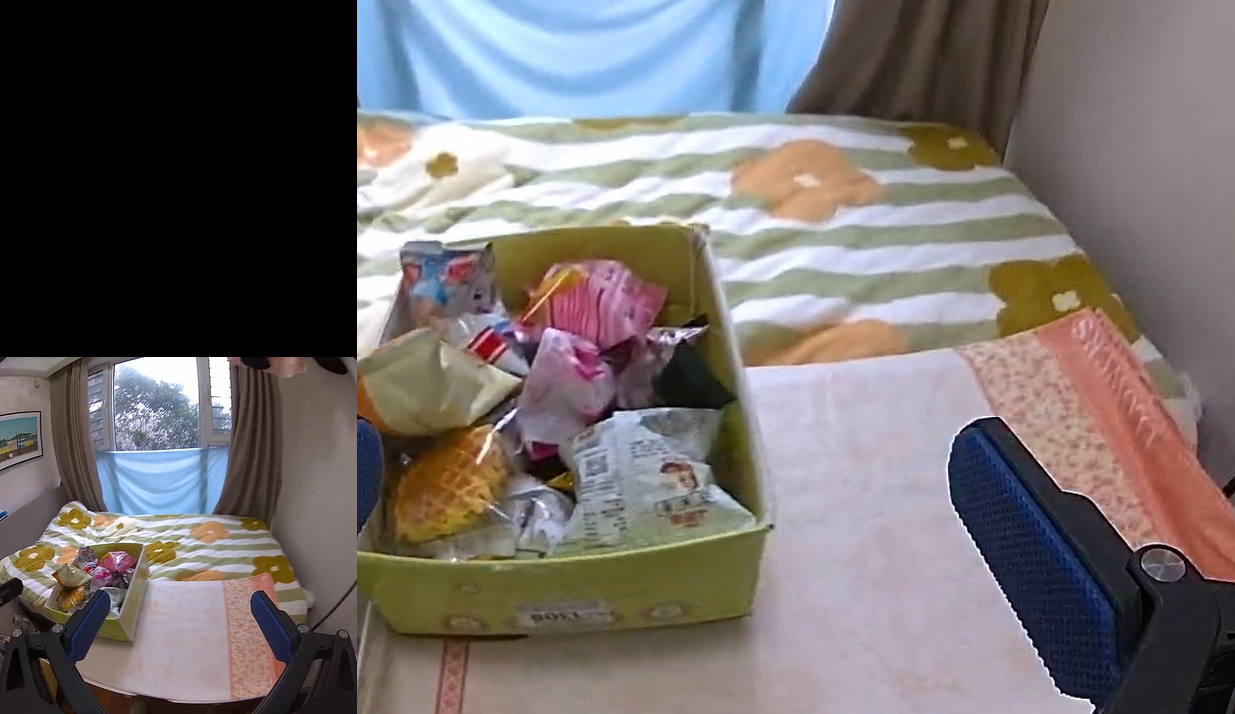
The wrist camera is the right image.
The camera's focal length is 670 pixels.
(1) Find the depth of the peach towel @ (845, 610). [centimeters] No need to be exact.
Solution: 43 centimeters
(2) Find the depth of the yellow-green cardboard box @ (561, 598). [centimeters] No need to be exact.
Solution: 33 centimeters
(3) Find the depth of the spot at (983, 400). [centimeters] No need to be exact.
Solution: 61 centimeters
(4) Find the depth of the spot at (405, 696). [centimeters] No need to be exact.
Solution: 32 centimeters
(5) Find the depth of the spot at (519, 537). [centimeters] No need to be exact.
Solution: 35 centimeters
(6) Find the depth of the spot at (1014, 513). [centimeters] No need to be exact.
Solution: 10 centimeters
